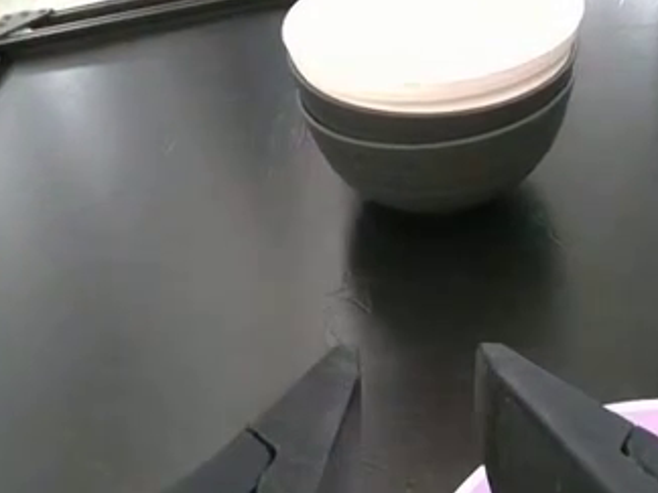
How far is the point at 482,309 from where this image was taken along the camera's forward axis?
1.072ft

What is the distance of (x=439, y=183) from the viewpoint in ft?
1.082

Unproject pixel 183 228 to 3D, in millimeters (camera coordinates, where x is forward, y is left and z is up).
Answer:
(429, 93, 11)

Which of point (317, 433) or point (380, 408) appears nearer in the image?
point (317, 433)

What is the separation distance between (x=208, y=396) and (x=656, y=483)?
0.280 metres

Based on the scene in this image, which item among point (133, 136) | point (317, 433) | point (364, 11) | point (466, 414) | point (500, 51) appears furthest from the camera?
point (133, 136)

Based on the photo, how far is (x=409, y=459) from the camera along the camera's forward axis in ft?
0.894

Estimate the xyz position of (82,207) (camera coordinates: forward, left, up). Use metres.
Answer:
(0.472, 0.173, 0.027)

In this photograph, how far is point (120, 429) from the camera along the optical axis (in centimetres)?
31.6

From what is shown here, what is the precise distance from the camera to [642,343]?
291 millimetres

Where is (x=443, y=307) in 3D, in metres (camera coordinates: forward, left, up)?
(0.333, -0.059, -0.031)

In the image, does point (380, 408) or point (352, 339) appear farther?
point (352, 339)

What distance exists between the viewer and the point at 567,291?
323 millimetres

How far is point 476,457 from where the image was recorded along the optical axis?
0.876 feet

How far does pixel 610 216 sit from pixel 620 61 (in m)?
0.180

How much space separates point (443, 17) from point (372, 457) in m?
0.228

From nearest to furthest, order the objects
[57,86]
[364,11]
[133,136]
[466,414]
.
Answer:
[466,414] < [364,11] < [133,136] < [57,86]

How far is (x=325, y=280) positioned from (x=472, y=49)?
143 millimetres

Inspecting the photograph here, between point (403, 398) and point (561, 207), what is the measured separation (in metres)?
0.154

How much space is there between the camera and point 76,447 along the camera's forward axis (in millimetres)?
313

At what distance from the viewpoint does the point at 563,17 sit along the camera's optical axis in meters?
0.310

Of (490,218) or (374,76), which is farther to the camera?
(490,218)

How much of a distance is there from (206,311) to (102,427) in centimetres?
8.1
